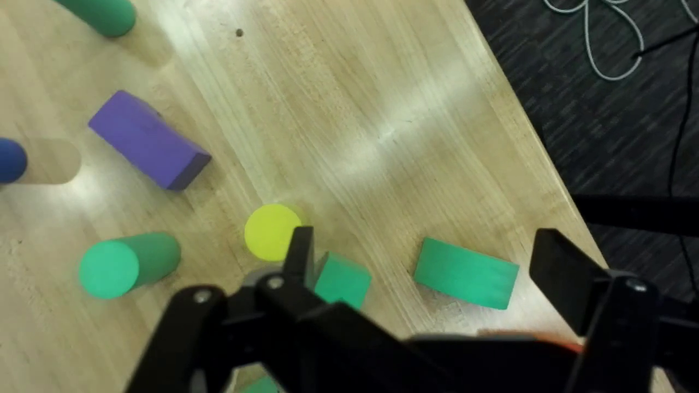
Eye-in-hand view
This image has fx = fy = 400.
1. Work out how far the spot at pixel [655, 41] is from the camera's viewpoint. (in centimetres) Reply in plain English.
Its depth is about 143.7cm.
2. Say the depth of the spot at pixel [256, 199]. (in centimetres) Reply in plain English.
Looks like 33.8cm.
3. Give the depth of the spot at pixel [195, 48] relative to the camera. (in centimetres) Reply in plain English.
33.8cm, roughly.
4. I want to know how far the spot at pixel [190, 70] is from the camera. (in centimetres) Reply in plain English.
Maybe 33.8cm.
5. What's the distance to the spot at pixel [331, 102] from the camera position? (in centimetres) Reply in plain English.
34.0cm or so.
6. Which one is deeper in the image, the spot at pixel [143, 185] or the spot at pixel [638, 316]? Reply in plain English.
Probably the spot at pixel [143, 185].
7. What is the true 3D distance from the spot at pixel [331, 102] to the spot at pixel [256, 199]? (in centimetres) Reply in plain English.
Around 10.4cm.
